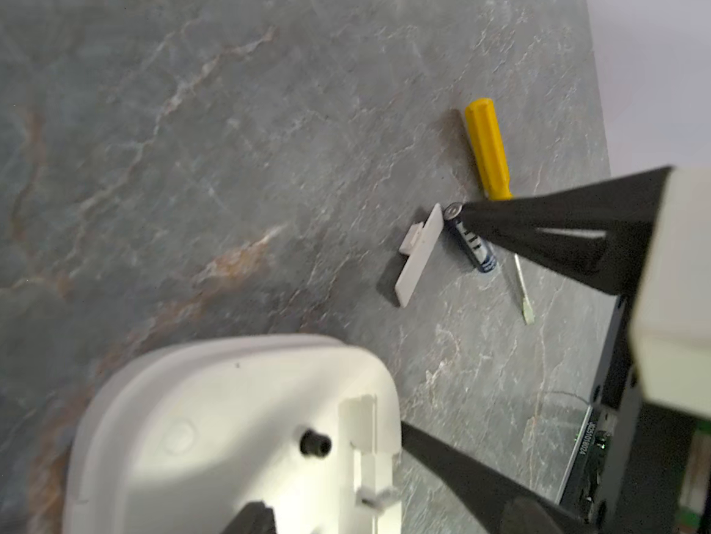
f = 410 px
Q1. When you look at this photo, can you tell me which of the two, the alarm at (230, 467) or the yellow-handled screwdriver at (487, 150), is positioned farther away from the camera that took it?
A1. The yellow-handled screwdriver

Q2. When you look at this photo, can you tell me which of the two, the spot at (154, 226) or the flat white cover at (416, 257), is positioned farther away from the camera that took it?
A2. The flat white cover at (416, 257)

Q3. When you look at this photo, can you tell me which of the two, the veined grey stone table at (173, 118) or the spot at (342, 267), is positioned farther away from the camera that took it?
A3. The spot at (342, 267)

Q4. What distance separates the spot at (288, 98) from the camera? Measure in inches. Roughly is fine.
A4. Approx. 6 inches

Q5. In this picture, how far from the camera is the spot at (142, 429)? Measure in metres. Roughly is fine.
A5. Approx. 0.09 metres

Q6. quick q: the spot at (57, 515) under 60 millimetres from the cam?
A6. No

